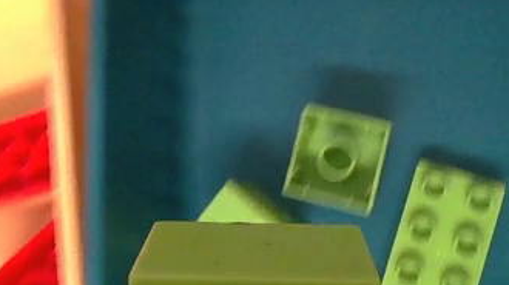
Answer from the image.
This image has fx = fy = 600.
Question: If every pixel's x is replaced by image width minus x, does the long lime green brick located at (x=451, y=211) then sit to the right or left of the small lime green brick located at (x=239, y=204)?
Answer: left

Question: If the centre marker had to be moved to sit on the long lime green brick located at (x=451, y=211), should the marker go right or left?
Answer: right

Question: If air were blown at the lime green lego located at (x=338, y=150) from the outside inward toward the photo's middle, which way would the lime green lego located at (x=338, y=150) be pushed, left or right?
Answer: left

